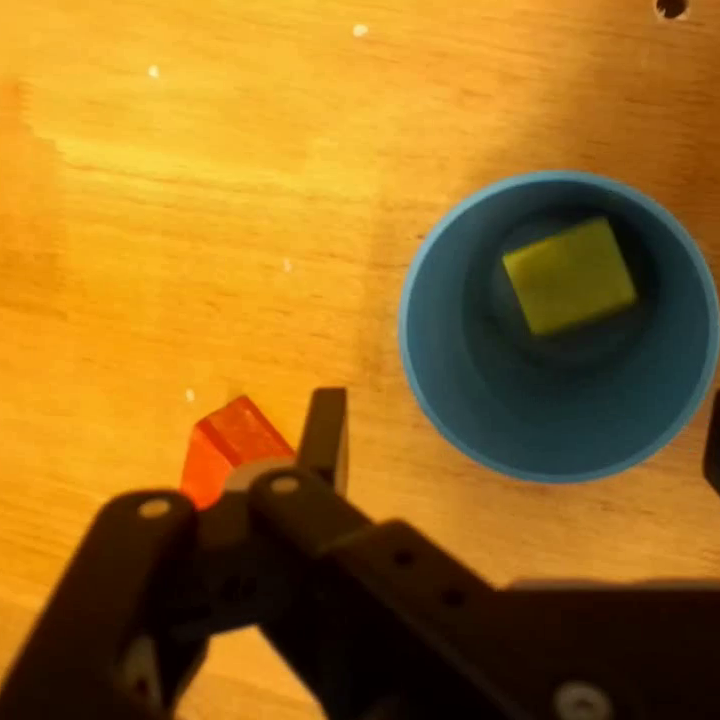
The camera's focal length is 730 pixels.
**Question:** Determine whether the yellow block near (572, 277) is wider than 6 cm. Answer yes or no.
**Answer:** No

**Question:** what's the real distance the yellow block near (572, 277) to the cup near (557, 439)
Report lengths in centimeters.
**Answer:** It comes to 6.0 cm.

